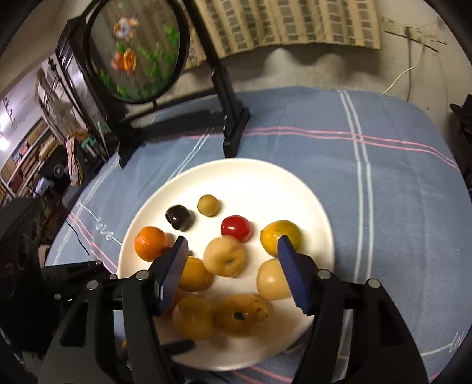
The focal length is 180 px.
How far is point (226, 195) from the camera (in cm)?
24.6
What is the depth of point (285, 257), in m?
0.101
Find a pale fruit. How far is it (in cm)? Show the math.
Pixel: (224, 256)
Opposite edges: (204, 250), (247, 261)
Size in the image = sqrt((247 - 204)**2 + (261 - 250)**2) = 44 px
Actual size ~ 4.4 cm
Depth = focal length * actual size / size in the image = 180 * 4.4 / 44 = 18.0 cm
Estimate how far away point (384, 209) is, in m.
0.153
